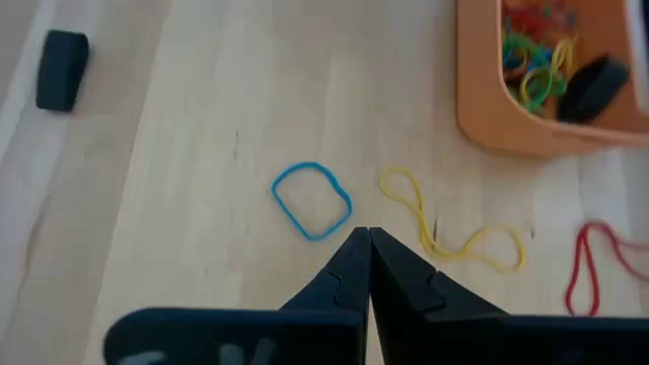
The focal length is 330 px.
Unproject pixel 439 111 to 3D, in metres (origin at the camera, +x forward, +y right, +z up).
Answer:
(0.285, 0.098, 0.066)

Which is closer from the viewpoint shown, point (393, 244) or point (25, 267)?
point (393, 244)

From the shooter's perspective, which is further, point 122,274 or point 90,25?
point 90,25

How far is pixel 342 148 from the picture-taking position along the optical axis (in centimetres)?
26.4

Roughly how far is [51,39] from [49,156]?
0.084 meters

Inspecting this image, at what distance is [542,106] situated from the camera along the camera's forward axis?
0.963 ft

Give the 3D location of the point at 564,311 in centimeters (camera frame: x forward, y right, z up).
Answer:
(26.2, 19.1, -10.1)

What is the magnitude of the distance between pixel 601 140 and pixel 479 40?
110mm

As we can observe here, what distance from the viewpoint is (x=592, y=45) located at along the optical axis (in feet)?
0.965

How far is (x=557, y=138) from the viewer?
227 mm

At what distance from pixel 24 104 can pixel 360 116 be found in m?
0.250

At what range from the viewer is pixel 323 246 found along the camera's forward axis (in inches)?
9.65

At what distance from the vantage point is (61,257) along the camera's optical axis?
21.8 centimetres

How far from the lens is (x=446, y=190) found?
27.0cm

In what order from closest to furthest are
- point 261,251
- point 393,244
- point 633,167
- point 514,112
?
point 393,244 → point 514,112 → point 261,251 → point 633,167

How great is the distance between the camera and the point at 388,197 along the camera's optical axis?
10.28 inches

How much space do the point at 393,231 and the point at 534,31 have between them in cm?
22.2

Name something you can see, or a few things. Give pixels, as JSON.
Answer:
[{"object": "yellow band", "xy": [439, 249]}, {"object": "blue band", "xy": [311, 199]}]
